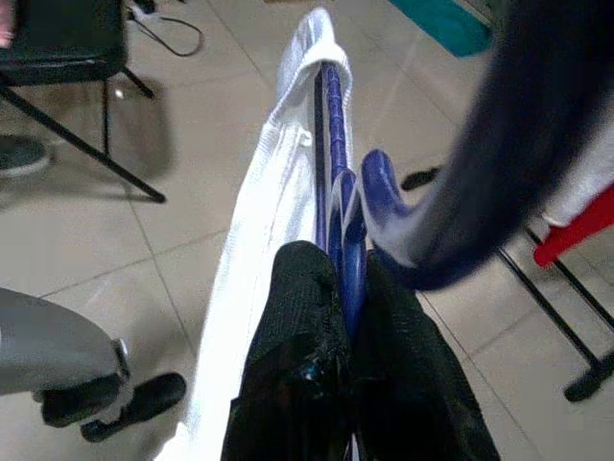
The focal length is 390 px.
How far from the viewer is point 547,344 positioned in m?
0.92

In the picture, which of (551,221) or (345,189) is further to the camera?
(551,221)

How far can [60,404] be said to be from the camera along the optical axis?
1.389 feet

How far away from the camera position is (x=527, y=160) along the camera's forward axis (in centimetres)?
6.1

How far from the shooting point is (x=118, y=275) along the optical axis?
2.797 ft

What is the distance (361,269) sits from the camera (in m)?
0.08

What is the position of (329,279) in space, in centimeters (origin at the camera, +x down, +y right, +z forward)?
(0.9, 0.4, 7.2)

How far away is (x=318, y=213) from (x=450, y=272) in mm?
75

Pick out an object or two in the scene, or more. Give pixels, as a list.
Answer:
- purple hanger [338,206]

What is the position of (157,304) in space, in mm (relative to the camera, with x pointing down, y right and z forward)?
(164, -322, 826)

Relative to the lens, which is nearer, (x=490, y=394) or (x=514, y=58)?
(x=514, y=58)

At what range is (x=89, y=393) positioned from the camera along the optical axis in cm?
44.5

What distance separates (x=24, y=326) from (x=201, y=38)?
1240 millimetres

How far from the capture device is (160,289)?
0.84 meters

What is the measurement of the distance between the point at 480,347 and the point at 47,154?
116.4 centimetres

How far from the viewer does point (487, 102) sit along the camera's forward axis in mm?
63

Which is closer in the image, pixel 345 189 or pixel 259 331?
pixel 259 331

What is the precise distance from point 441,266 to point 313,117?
11.9 centimetres
